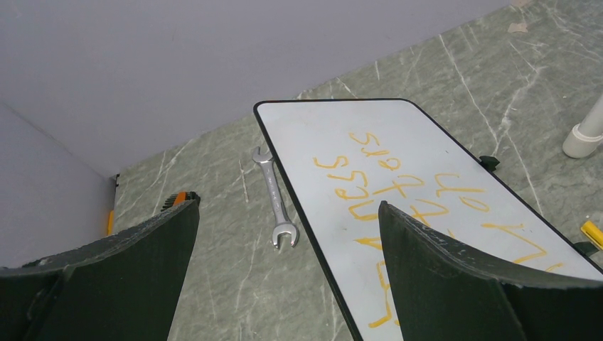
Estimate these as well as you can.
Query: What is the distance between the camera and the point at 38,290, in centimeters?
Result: 6.0cm
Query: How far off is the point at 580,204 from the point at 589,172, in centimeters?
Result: 5.7cm
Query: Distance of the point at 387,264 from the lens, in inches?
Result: 5.4in
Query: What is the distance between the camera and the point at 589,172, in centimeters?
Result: 42.5cm
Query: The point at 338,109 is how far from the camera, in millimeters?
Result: 491mm
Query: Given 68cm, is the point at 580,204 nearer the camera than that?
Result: yes
